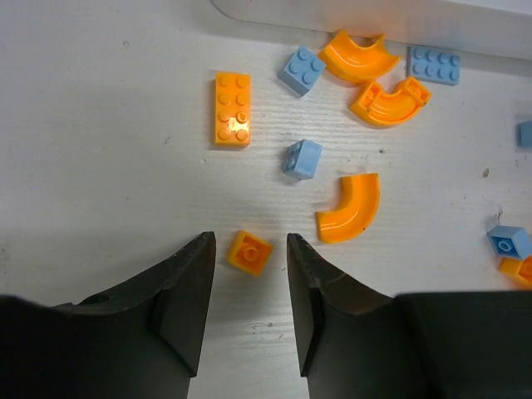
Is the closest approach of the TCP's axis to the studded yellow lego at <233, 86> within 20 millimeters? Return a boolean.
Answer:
false
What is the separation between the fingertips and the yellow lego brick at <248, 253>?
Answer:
roughly 7 millimeters
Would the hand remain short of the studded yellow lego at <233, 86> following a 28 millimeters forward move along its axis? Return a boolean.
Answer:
true
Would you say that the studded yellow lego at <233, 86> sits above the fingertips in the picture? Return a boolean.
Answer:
true
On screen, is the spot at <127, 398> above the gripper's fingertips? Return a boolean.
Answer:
false
